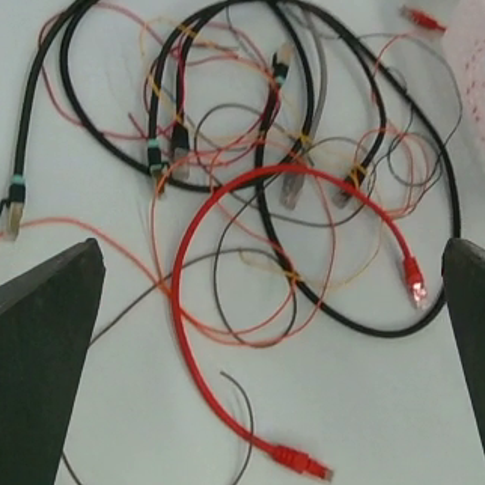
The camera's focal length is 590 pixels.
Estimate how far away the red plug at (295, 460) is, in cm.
41.8
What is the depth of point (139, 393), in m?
0.38
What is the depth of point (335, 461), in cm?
41.2
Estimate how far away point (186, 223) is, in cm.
43.9
